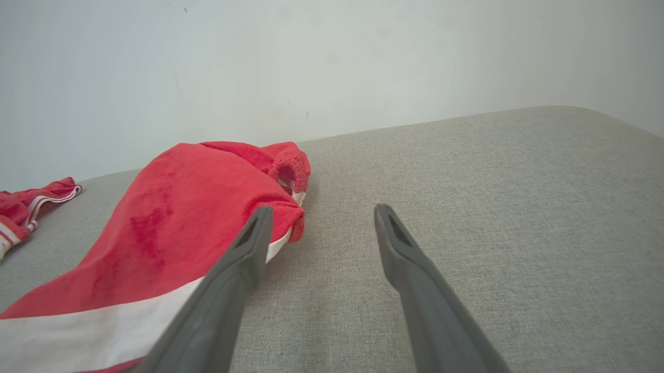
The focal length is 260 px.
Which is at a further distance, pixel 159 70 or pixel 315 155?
pixel 159 70

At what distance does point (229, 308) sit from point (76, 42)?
0.81m

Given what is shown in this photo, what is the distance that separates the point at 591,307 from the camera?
141mm

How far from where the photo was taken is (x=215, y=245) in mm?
172

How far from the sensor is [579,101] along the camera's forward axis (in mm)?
521

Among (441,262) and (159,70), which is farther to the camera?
(159,70)

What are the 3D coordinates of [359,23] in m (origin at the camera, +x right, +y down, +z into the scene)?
(0.045, -0.353, 0.476)

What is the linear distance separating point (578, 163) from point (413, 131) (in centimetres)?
19.7

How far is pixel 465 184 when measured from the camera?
244 millimetres

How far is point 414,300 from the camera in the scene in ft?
0.23

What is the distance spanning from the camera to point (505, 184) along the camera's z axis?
235 millimetres

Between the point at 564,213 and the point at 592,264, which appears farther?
the point at 564,213

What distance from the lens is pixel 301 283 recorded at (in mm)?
188

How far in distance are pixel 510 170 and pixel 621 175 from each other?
9.3 centimetres

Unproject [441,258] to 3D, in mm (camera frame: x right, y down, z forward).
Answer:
(77, 37, 183)

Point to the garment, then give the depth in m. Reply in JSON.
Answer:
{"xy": [171, 223], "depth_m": 0.192}

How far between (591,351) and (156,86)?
0.78 metres

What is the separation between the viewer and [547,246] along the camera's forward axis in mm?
176
